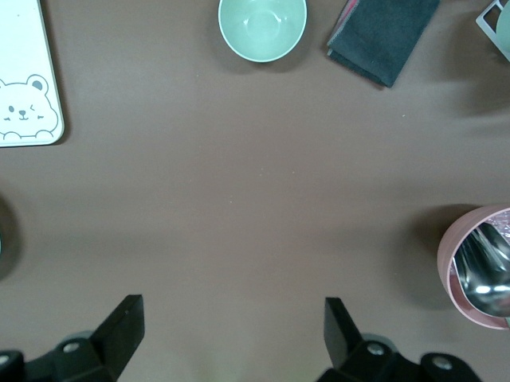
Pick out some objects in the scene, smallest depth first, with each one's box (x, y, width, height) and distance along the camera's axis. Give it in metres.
1. dark green cloth: [328, 0, 112, 88]; 0.440 m
2. pink bowl: [437, 205, 73, 125]; 0.452 m
3. mint green bowl: [218, 0, 89, 62]; 0.453 m
4. metal ladle: [453, 223, 57, 104]; 0.474 m
5. white bear tray: [0, 0, 64, 146]; 0.505 m

